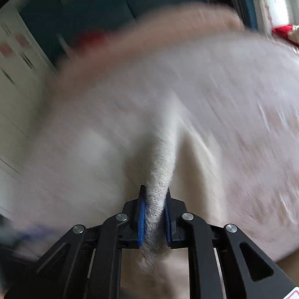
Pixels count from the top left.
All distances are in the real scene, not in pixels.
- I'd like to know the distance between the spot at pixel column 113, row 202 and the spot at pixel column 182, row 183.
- About 134 mm apart.
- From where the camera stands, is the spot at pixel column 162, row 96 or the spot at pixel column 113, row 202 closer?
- The spot at pixel column 113, row 202 sits closer.
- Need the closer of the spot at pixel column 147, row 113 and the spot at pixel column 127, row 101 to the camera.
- I'd say the spot at pixel column 147, row 113.
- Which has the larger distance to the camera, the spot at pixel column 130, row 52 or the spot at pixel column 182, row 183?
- The more distant is the spot at pixel column 130, row 52.
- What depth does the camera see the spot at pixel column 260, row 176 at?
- 176 mm or so.
